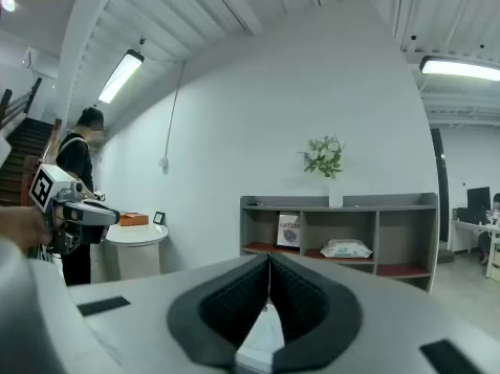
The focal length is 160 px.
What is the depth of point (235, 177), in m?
1.002
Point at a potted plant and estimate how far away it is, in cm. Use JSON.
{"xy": [323, 156], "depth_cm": 62.5}
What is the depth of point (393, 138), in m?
0.658
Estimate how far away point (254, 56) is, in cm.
111.3
